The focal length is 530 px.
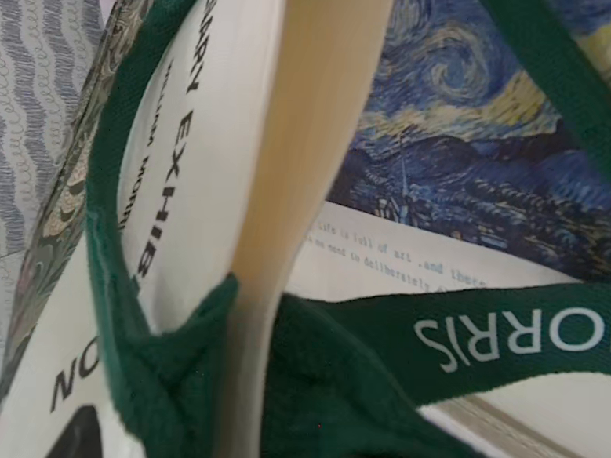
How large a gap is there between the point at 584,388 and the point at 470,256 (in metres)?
0.060

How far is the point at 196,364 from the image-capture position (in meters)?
0.096

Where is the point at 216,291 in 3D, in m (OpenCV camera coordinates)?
(-0.018, 0.011, 0.104)

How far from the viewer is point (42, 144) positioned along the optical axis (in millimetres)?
689

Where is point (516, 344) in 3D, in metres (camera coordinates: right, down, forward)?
(0.073, 0.036, 0.218)

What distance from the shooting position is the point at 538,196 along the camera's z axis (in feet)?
0.747

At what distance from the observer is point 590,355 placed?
8.72 inches

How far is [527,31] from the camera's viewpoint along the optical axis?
0.200 m

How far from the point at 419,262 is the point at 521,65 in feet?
0.364

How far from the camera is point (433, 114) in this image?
25.0 cm

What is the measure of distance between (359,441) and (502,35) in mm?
171

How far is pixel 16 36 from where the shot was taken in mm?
620

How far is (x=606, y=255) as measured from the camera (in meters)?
0.216

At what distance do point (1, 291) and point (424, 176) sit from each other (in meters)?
0.686

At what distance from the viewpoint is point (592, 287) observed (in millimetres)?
213

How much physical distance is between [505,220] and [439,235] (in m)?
0.037

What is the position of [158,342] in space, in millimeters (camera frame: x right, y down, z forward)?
(-27, 19, 95)

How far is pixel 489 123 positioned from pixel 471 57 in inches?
1.04
